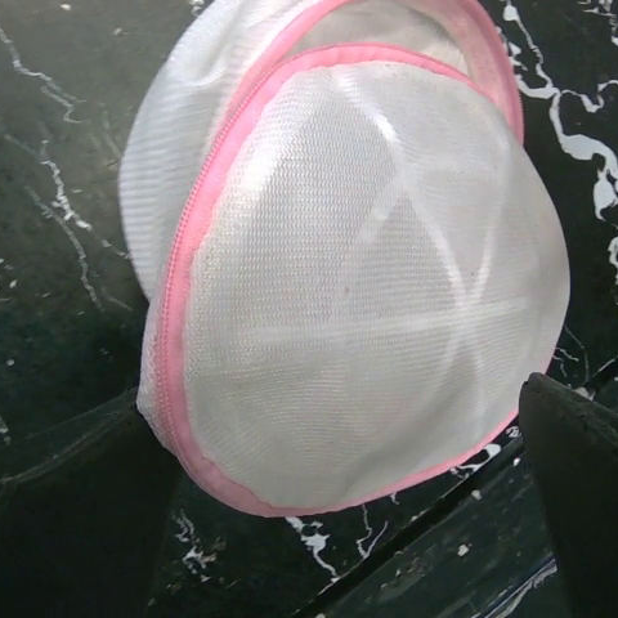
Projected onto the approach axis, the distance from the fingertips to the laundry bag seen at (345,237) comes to 1.5 cm.
